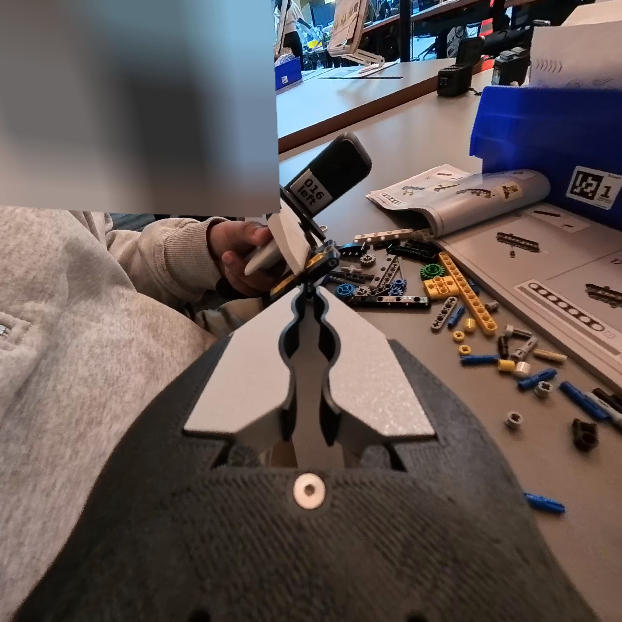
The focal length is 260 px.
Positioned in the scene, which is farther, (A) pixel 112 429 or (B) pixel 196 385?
(A) pixel 112 429

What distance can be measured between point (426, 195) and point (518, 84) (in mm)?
471

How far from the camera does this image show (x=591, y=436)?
0.139 meters

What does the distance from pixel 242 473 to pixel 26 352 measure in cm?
17.9

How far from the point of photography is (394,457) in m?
0.060

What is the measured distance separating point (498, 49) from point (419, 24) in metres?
0.912

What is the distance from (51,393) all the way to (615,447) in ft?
1.060

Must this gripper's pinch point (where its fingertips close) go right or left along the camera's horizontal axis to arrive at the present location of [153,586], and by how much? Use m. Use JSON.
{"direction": "left", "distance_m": 0.024}

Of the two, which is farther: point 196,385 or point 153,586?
point 196,385

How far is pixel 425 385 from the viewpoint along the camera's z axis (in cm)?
7.6

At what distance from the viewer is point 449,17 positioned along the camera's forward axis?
200.3 centimetres

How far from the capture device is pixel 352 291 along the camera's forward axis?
26.5cm

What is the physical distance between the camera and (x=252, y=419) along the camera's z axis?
0.067 metres

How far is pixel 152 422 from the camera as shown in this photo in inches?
2.60

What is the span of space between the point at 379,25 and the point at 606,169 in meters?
4.237

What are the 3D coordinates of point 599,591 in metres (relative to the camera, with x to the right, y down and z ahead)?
(0.121, 0.118, 0.110)

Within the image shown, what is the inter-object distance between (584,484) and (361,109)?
86.2 centimetres

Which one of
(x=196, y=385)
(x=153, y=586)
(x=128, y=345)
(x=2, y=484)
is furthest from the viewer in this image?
(x=128, y=345)

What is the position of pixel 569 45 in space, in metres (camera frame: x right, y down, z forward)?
(0.205, -0.211, 0.207)

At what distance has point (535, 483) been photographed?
13.8 centimetres

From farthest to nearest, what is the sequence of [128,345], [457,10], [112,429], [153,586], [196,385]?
[457,10]
[128,345]
[112,429]
[196,385]
[153,586]

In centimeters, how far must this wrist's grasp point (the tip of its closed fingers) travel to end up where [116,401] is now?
15.3

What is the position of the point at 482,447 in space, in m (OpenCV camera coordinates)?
(0.040, 0.032, 0.061)

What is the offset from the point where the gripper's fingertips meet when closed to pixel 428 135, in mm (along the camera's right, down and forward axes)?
(229, -329, 358)

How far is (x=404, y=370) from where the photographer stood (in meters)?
0.082

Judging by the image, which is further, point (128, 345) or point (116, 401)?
point (128, 345)

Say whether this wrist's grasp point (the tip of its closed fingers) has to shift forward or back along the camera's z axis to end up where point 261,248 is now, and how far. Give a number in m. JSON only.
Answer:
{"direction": "forward", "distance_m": 0.066}
